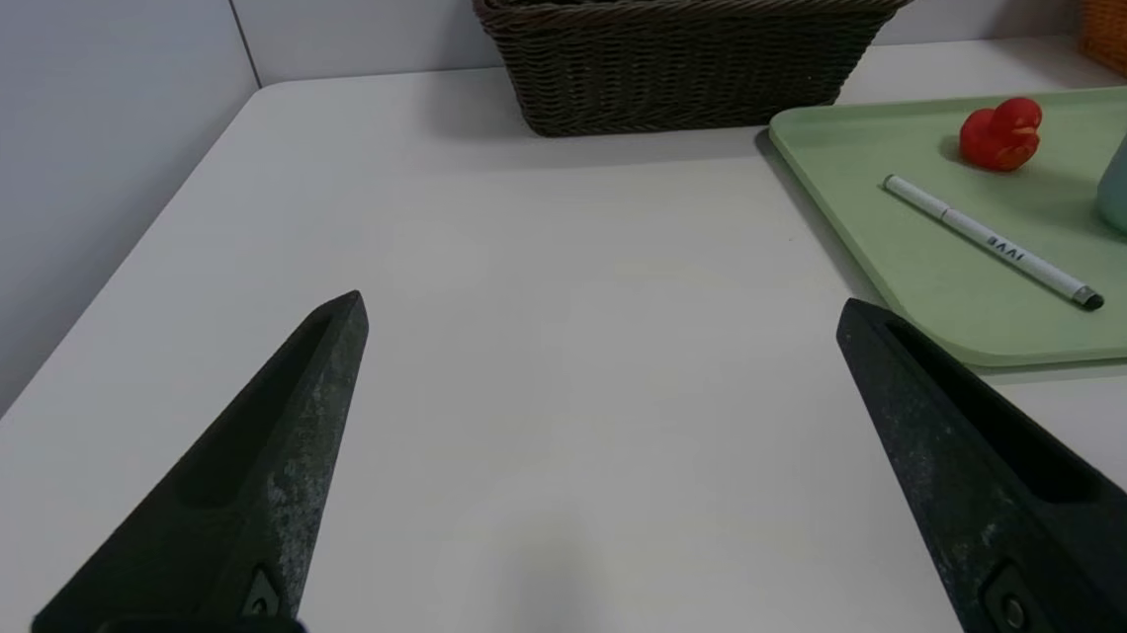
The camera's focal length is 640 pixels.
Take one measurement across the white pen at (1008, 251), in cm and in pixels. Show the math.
True span ≈ 13.5 cm
Endpoints: (885, 179), (1102, 306)
Span in the image = √((1102 - 885)² + (306 - 179)²) = 251 px
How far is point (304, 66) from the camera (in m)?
0.600
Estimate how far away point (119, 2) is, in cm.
42.9
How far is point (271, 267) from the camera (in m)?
0.372
